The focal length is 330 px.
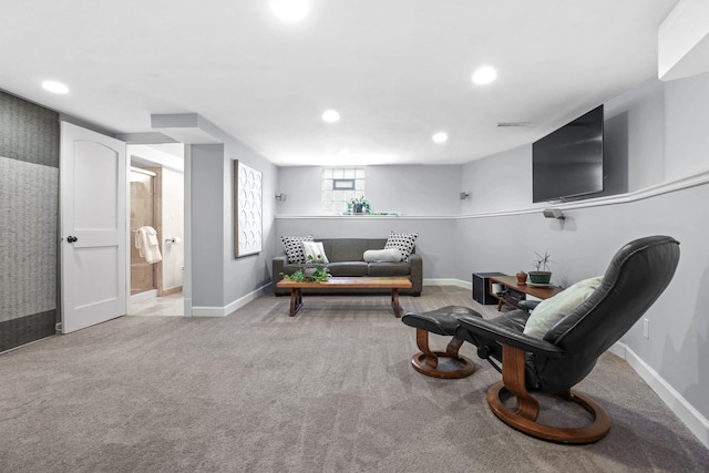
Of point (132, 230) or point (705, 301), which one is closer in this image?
point (705, 301)

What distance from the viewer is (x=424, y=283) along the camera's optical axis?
6.06m

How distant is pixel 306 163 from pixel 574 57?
4335 millimetres

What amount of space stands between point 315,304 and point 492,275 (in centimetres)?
252

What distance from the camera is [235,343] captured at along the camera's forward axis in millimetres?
3000

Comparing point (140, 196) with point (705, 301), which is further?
point (140, 196)

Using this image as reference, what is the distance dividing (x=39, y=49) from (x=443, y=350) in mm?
3620

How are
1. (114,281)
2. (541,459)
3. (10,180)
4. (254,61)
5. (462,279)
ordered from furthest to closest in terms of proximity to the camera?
(462,279), (114,281), (10,180), (254,61), (541,459)

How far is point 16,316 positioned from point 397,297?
3673 mm

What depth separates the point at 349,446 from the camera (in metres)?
1.56

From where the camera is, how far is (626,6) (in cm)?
177

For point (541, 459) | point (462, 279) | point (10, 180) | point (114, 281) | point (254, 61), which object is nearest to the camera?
point (541, 459)

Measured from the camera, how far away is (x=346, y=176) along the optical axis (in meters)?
6.33

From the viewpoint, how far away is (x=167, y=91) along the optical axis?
2.86 m

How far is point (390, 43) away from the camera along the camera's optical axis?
2.13 m

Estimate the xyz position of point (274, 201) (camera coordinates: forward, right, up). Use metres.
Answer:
(6.06, -1.47, 0.65)

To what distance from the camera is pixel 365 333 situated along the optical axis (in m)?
3.27

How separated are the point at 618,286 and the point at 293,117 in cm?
316

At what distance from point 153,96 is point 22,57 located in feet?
2.76

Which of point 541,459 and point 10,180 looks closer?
point 541,459

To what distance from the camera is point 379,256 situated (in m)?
5.41

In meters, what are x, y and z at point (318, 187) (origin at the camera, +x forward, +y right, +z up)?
(6.28, -0.68, 0.92)

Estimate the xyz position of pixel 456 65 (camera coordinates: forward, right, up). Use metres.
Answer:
(2.42, 0.75, 1.25)
